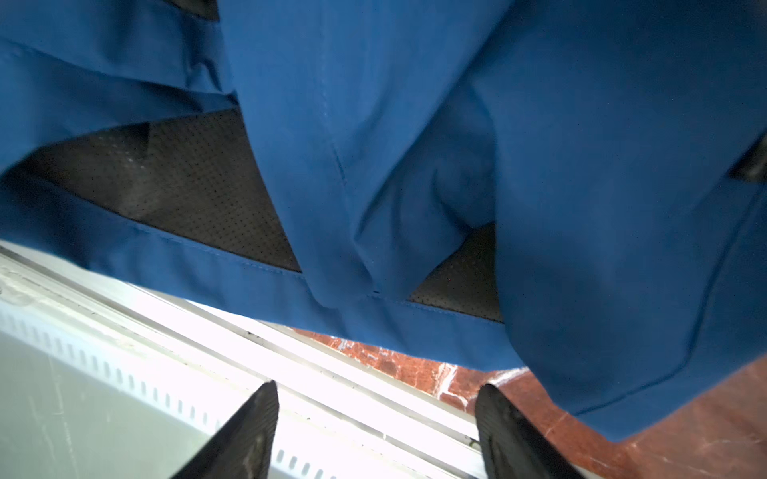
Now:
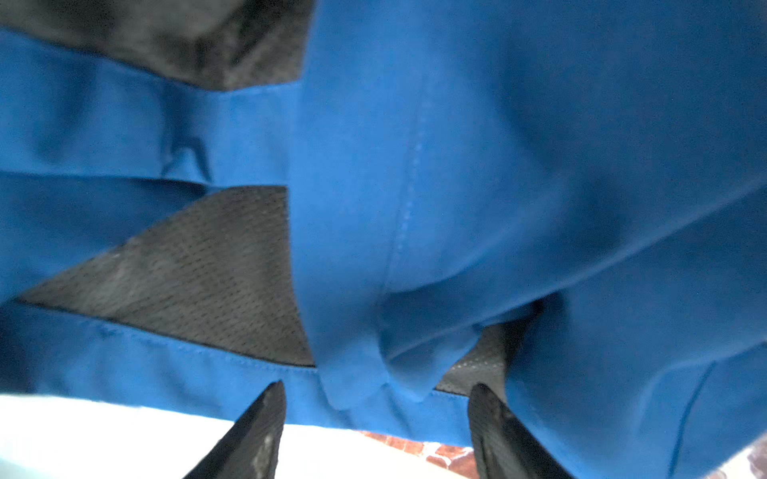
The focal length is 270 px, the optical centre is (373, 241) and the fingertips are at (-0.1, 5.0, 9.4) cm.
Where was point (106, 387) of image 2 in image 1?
[138, 273]
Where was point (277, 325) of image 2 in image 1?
[270, 232]
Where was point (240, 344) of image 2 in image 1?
[240, 247]
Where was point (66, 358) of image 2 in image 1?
[110, 246]
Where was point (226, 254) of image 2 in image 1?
[226, 171]
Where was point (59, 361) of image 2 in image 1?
[105, 248]
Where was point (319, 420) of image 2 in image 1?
[313, 324]
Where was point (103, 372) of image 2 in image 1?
[136, 261]
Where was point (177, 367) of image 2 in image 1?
[190, 262]
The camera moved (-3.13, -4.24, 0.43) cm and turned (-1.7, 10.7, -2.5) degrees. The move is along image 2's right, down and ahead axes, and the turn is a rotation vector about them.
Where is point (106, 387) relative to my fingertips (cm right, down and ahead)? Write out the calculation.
Match in image 1: (138, 273)
Lens distortion: small
Without the rotation = (138, 273) rotated by (1.7, -10.7, 2.5) degrees = (30, 257)
Disparity in y = 257 − 387 = -130 px
Pixels from centre = 257 − 241 = 16 px
Depth = (focal length × move down − pixels from centre × move ahead) ÷ disparity = (270 × (-4.24) − 16 × 0.43) ÷ (-130) = (-1144.8 − 6.88) ÷ (-130) = -1151.68 ÷ (-130) = 8.9 cm
Right of the camera ≈ -8.8 cm
Down from the camera ≈ 4.5 cm
Offset = (right, down, depth) − fingertips = (-8.8, 4.5, 8.9) − (-0.1, 5.0, 9.4) = (-8.7, -0.5, -0.5) cm
Would the fingertips close on that exact spot? no
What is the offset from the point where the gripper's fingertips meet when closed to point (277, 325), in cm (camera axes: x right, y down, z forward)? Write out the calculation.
Match in image 1: (270, 232)
Lens distortion: small
Without the rotation = (270, 232) rotated by (1.7, -10.7, 2.5) degrees = (208, 217)
Disparity in y = 217 − 325 = -108 px
Pixels from centre = 217 − 241 = -24 px
Depth = (focal length × move down − pixels from centre × move ahead) ÷ disparity = (270 × (-4.24) − (-24) × 0.43) ÷ (-108) = (-1144.8 − (-10.32)) ÷ (-108) = -1134.48 ÷ (-108) = 10.5 cm
Right of the camera ≈ -3.7 cm
Down from the camera ≈ 3.0 cm
Offset = (right, down, depth) − fingertips = (-3.7, 3.0, 10.5) − (-0.1, 5.0, 9.4) = (-3.6, -2.0, 1.1) cm
Would the fingertips close on that exact spot? no
